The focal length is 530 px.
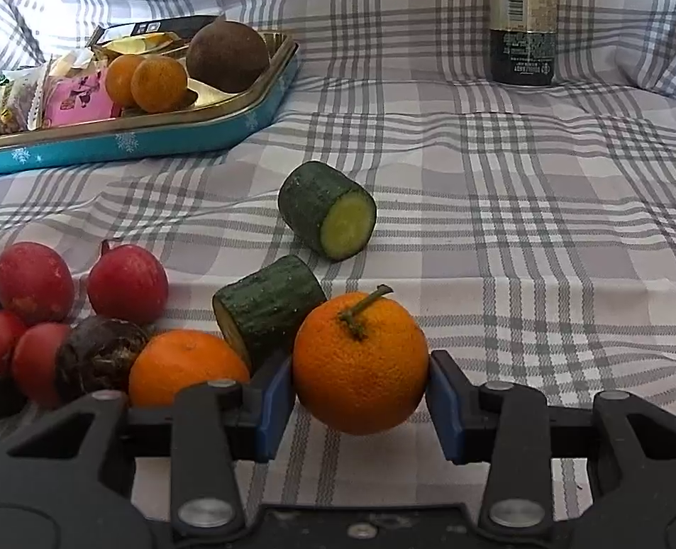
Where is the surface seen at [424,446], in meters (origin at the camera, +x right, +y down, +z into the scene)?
(0.027, 0.055, 0.162)

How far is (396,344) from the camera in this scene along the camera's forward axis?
127mm

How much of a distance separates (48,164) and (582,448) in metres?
0.374

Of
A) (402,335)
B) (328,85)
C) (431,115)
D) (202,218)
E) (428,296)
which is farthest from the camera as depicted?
(328,85)

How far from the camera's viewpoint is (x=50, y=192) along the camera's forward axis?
0.312 m

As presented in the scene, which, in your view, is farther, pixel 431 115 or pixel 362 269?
pixel 431 115

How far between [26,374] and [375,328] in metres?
0.138

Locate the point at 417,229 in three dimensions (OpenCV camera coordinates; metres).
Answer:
(0.038, -0.021, 0.250)

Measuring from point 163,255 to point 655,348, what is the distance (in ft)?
0.729

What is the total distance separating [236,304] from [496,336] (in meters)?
0.096

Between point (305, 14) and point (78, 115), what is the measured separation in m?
0.232

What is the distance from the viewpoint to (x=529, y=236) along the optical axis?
0.780 feet

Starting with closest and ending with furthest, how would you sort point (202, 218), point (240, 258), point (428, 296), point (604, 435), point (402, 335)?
point (604, 435), point (402, 335), point (428, 296), point (240, 258), point (202, 218)

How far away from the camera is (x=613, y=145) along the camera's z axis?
298mm

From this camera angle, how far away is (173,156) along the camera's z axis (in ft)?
1.083

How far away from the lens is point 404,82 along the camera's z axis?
1.254ft

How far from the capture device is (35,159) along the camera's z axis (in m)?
0.336

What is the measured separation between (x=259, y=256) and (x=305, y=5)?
1.025 feet

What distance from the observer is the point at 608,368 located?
17.4cm

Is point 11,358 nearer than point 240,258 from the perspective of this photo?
Yes

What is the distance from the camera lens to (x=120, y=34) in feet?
1.523

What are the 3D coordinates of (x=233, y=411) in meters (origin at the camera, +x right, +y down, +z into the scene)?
(-0.020, 0.026, 0.097)

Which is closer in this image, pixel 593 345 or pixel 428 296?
pixel 593 345
